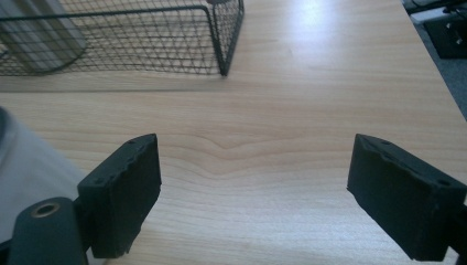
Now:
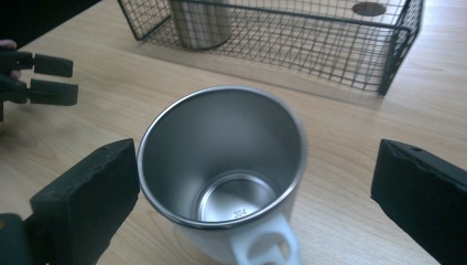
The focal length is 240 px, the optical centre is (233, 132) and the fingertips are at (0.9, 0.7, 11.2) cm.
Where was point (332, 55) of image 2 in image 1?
[174, 48]
